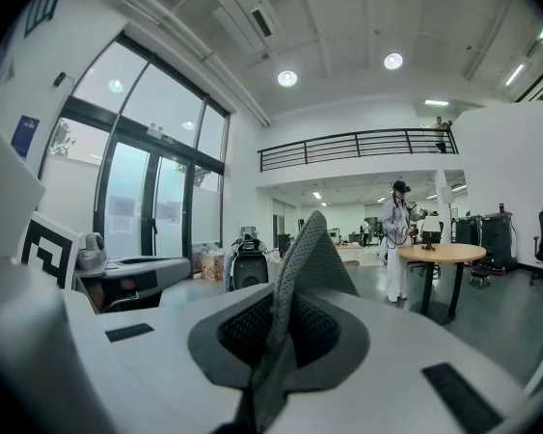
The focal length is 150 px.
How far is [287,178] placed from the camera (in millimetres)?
4449

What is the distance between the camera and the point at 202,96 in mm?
3258

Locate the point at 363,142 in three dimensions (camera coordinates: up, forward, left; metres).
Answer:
(2.234, 3.603, -2.707)

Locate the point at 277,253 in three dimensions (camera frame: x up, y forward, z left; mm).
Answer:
(-1358, 5426, -209)

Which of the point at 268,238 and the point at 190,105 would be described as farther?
the point at 268,238

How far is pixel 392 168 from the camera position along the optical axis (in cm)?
313.2

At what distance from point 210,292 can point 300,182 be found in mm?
3803

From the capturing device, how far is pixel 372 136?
3.46 m

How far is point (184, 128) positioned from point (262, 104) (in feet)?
11.00

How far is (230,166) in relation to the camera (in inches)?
156.20

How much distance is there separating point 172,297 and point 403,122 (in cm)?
710.2

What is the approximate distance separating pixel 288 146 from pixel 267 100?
213.9cm

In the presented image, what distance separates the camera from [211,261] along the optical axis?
3045 mm

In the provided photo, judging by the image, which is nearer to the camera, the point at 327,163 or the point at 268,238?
the point at 327,163

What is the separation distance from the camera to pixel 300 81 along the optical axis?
3894 mm

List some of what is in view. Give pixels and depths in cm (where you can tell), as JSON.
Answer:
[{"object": "person", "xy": [394, 236], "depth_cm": 151.9}, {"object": "round table", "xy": [444, 251]}]

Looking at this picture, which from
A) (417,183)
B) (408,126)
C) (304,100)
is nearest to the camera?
(408,126)

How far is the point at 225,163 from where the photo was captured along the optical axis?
4065 millimetres
